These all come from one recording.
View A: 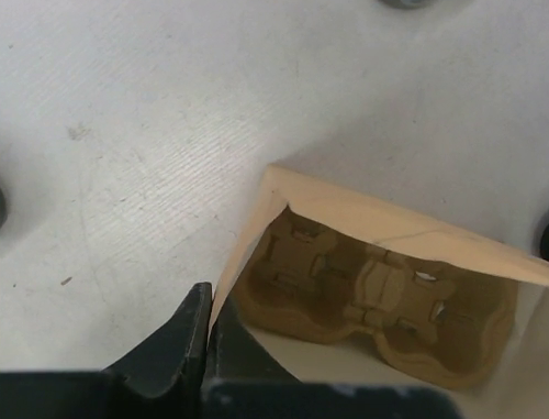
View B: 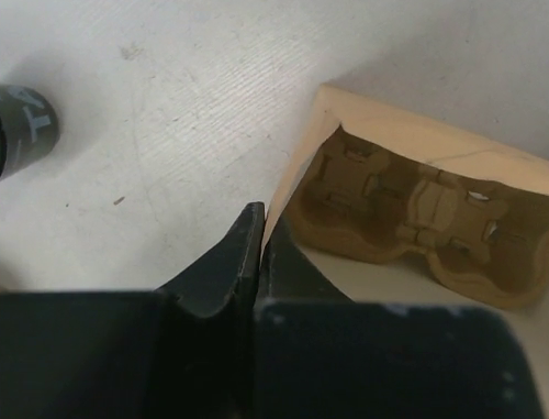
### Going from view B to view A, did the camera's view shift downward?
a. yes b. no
b. no

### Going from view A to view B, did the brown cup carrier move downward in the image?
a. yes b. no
b. no

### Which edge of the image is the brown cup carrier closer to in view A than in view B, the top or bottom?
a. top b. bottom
b. bottom

